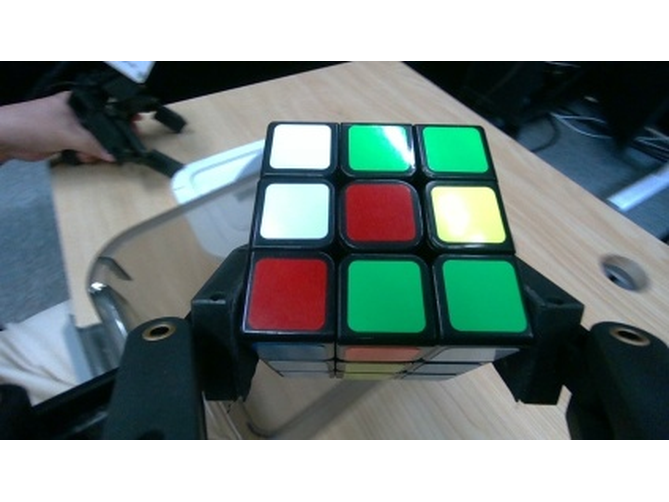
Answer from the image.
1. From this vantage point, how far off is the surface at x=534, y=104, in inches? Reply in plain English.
The depth is 64.8 in.
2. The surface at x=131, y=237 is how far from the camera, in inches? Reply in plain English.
About 8.1 in.
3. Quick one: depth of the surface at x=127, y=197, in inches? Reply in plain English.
The depth is 16.3 in.
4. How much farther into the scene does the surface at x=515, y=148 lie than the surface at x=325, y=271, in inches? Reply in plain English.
17.1 in behind.
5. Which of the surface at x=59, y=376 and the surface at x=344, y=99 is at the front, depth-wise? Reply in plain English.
The surface at x=59, y=376 is in front.
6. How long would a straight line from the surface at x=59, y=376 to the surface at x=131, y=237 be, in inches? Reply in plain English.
My estimate is 9.1 in.
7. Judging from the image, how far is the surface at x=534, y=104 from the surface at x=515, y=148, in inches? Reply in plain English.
Just about 56.8 in.
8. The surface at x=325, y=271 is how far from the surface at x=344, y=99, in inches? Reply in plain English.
Around 21.6 in, point to point.
